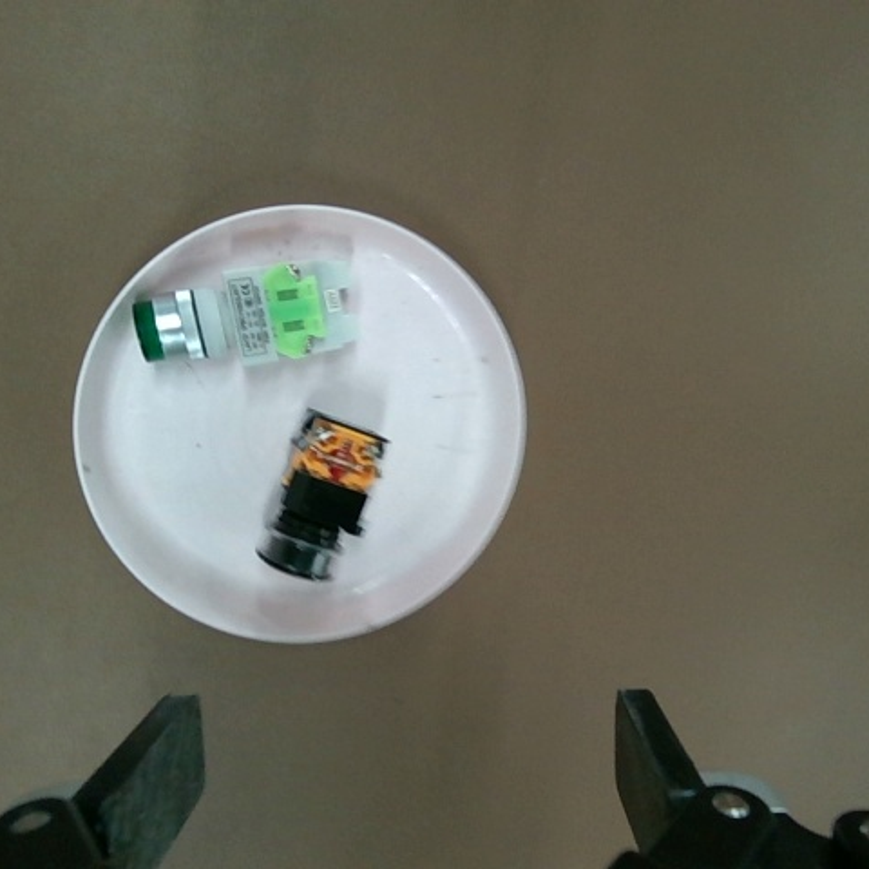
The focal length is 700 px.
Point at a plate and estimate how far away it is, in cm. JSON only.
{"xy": [444, 428], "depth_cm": 32.7}
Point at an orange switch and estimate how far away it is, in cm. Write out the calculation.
Location: (328, 495)
Edge pixels: (297, 577), (346, 423)
Apparent size = √((346 - 297)² + (577 - 423)²) = 162 px
Physical size ≈ 6.8 cm
Depth = focal length · physical size / apparent size = 700 · 6.8 / 162 = 29.4 cm
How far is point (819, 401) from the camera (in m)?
0.40
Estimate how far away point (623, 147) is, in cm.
33.0
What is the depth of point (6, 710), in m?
0.29
